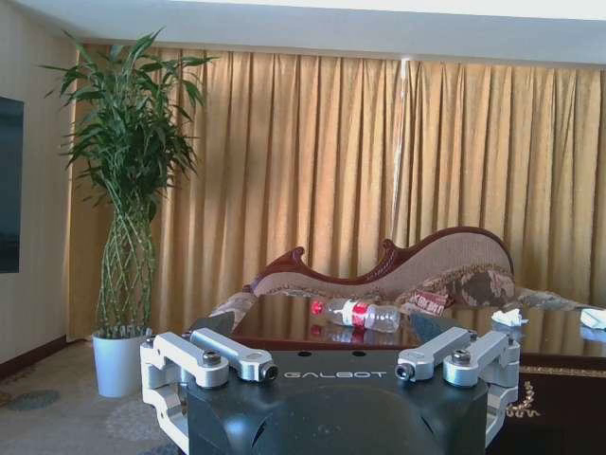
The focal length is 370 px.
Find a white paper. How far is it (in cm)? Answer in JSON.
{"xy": [512, 318], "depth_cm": 94.0}
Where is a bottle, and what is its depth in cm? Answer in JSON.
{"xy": [344, 312], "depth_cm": 86.0}
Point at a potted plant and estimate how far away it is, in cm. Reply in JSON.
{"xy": [131, 146], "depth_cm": 209.2}
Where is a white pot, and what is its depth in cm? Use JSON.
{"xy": [116, 355], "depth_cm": 211.5}
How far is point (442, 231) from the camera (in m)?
2.366
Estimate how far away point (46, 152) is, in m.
2.605
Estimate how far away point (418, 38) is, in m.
2.390
